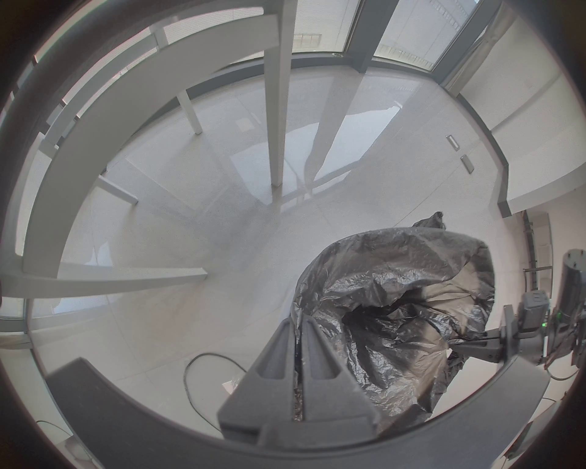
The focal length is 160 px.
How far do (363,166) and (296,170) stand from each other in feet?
0.788

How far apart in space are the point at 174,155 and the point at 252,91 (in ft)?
1.383

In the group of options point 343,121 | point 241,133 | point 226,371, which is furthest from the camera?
point 343,121

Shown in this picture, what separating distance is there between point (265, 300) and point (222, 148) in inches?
18.96

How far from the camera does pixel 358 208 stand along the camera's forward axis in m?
0.461

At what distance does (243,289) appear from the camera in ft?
1.268

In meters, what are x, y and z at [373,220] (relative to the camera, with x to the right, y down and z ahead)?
(0.248, -0.047, 0.459)

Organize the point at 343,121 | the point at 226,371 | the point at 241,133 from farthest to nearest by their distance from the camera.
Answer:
the point at 343,121 → the point at 241,133 → the point at 226,371

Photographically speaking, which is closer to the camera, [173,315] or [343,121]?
[173,315]

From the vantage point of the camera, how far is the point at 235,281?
0.388 meters

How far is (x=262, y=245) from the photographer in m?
0.412

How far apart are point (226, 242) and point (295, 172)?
28.5cm

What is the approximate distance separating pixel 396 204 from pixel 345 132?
12.92 inches

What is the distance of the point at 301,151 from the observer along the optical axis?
0.478 meters

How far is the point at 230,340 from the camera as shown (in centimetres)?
35.6

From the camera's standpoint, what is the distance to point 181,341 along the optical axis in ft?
1.105

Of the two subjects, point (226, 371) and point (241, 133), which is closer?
point (226, 371)

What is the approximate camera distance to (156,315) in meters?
0.340

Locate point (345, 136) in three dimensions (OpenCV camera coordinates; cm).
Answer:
(19.2, -36.9, 51.3)

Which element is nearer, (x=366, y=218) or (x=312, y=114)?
(x=366, y=218)

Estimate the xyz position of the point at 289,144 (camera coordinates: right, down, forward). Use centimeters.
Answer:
(-1.5, -29.8, 47.8)

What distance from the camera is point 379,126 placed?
1.806 feet

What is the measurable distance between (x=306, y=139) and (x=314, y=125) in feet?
0.281
